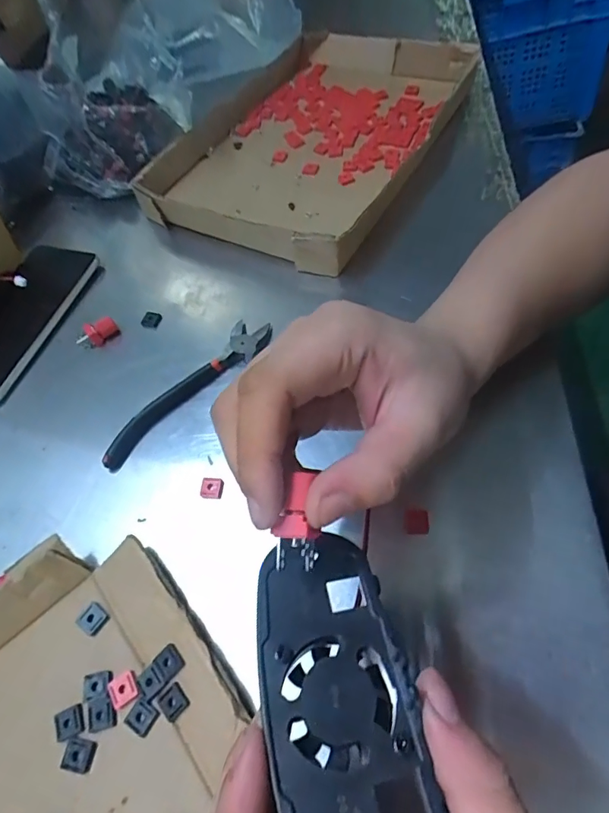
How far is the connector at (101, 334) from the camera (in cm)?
37.5
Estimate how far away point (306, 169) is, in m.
0.444
